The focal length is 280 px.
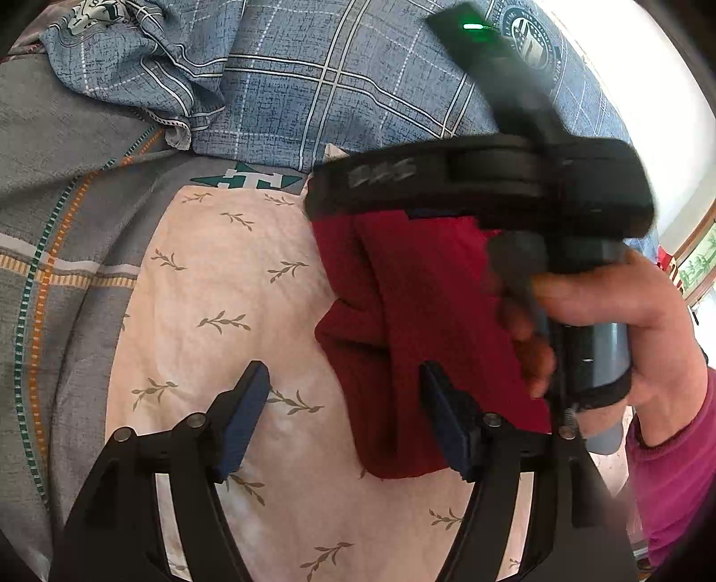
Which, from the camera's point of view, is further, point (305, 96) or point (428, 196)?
point (305, 96)

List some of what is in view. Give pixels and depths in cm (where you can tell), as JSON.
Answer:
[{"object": "blue plaid duvet", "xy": [340, 85], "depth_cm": 21.7}, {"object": "red cloth", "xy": [416, 314], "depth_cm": 14.6}, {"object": "grey sheet", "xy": [67, 148]}, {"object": "cream leaf-print pillow", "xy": [215, 287], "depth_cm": 13.6}, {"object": "window", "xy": [700, 263]}]

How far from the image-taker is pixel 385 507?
9.7 centimetres

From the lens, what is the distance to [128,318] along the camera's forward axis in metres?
0.109

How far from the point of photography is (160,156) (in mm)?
167

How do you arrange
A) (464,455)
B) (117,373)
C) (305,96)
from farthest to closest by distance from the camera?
(305,96) > (117,373) > (464,455)

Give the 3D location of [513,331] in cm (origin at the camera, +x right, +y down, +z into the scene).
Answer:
(7.5, 1.7, 10.4)

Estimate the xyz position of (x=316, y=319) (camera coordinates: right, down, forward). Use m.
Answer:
(-0.015, 0.014, 0.146)

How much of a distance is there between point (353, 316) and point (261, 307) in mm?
48

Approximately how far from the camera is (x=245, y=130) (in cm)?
23.9

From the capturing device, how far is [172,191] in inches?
7.00

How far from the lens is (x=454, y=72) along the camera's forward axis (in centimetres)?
22.3

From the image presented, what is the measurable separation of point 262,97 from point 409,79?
15.6 centimetres

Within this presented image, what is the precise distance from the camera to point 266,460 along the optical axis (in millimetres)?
94

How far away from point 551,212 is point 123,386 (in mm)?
176

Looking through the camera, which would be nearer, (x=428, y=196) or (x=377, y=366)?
(x=428, y=196)

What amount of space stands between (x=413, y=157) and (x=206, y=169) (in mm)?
221

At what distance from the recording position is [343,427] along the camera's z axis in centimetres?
11.5
